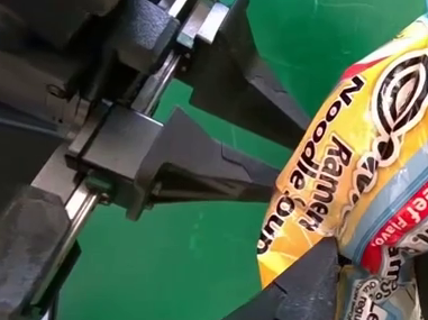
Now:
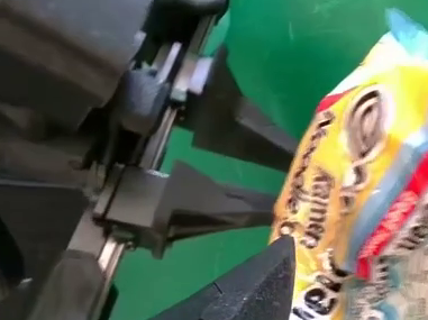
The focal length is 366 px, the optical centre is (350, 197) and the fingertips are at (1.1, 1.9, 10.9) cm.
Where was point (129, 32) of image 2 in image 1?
out of view
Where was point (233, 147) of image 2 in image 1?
[235, 110]
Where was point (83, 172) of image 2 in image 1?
[62, 103]
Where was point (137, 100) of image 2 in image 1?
[140, 29]
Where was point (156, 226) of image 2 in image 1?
[140, 178]
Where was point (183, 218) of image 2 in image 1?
[172, 177]
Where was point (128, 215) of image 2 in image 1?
[109, 160]
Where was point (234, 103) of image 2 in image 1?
[247, 61]
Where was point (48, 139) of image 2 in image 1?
[27, 50]
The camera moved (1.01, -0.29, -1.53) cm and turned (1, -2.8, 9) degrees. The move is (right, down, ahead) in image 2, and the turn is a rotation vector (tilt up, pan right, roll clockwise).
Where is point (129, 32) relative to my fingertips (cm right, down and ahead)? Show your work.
In image 1: out of view, so can't triangulate
Depth by eye ≈ 11.1 cm
Right of the camera = (x − centre x) × depth / focal length = (129 − 350) × 11.1 / 366 = -6.7 cm
Down from the camera = (y − centre y) × depth / focal length = (32 − 197) × 11.1 / 366 = -5.0 cm
Offset = (right, down, depth) − fingertips = (-6.7, -5.0, 11.1) − (1.1, 1.9, 10.9) = (-7.8, -6.9, 0.2) cm
Between the fingers? no
